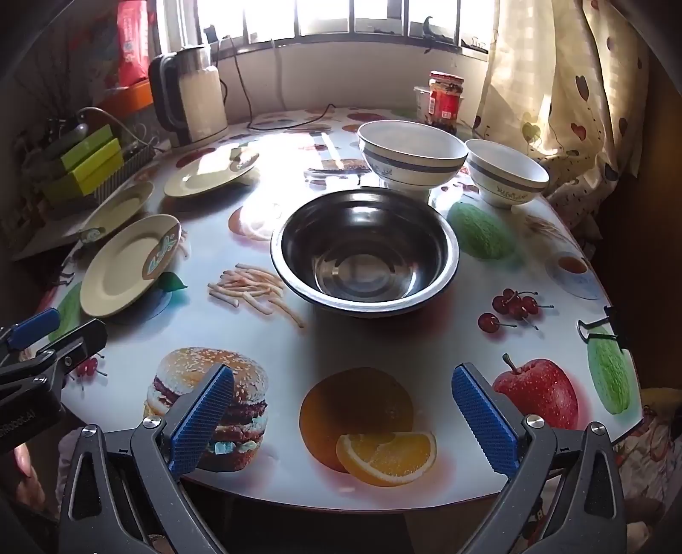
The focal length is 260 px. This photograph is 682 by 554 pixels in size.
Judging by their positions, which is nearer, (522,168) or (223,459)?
(223,459)

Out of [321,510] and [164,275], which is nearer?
[321,510]

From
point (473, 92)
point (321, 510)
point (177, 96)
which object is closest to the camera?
point (321, 510)

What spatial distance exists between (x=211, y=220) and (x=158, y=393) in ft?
0.622

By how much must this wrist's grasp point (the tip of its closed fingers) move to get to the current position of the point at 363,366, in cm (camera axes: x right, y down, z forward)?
(1.3, 1.1, 2.7)

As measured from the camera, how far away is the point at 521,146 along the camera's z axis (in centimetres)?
43.5

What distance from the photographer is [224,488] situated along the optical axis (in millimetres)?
106

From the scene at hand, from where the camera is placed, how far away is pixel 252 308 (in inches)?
7.28

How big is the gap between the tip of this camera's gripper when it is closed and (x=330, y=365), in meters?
0.031

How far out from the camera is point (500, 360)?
15.2 cm

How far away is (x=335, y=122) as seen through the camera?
0.475m

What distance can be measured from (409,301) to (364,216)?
0.338 feet

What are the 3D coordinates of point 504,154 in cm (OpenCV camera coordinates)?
(21.7, -17.9, 26.3)

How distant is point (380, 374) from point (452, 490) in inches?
3.39

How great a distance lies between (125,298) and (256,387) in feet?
0.530

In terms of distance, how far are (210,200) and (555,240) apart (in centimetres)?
42.6

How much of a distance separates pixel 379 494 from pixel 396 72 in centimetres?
79.0

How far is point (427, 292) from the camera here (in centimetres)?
14.2

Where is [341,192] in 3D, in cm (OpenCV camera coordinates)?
(0.1, -8.1, 20.9)

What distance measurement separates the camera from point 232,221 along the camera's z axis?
254 mm

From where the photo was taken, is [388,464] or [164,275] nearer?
[388,464]

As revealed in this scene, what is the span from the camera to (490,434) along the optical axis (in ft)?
0.228

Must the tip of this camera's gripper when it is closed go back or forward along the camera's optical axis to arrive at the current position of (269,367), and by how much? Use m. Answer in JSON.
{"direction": "forward", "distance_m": 0.027}

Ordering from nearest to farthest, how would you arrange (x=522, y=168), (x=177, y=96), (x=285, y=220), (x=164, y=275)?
1. (x=285, y=220)
2. (x=164, y=275)
3. (x=522, y=168)
4. (x=177, y=96)

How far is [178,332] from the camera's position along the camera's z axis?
17.2 centimetres

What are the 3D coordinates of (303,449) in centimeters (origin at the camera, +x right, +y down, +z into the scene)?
(-2.1, 8.9, 12.4)

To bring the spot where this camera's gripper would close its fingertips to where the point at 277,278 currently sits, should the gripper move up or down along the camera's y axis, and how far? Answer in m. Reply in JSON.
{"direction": "up", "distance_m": 0.045}
